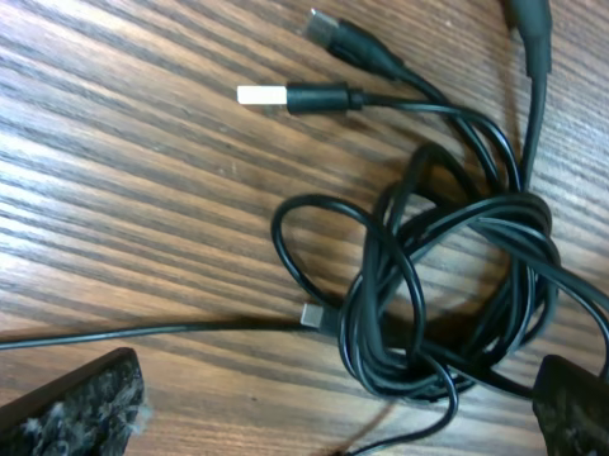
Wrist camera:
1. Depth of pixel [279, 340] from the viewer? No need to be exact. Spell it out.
sixteen centimetres
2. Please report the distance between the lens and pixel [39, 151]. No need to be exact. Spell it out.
twelve centimetres
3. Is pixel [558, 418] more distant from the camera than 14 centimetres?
no
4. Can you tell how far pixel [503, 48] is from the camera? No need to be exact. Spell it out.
twelve centimetres
